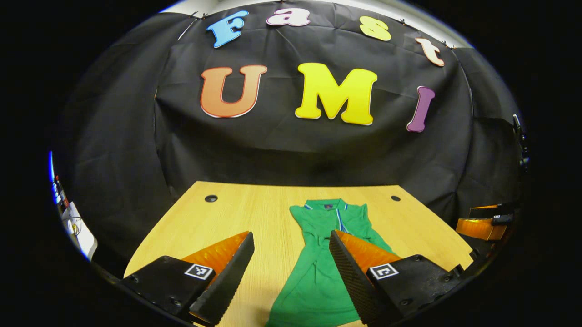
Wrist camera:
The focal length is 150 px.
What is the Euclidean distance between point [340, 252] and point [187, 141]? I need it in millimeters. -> approx. 701 mm
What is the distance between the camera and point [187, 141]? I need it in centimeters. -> approx. 53.0 cm
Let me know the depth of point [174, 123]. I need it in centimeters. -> approx. 48.2 cm
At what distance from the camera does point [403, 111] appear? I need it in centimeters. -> approx. 49.5 cm
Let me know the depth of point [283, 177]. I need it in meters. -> approx. 0.648 m
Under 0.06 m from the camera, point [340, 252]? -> nope
